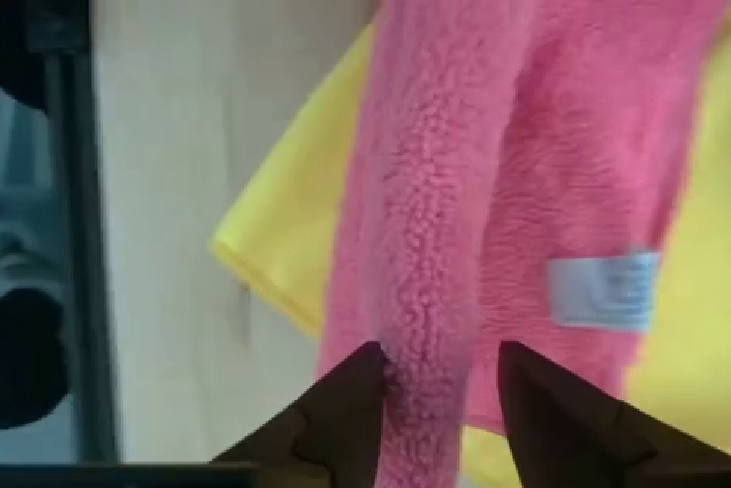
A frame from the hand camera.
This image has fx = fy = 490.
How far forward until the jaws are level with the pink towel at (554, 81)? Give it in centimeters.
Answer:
About 4.1 centimeters along the axis.
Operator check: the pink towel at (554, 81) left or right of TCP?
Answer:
It's right for the pink towel at (554, 81).
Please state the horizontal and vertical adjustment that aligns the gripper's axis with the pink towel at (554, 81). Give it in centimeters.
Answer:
The gripper should go 2.9 centimeters right and 5.9 centimeters up.
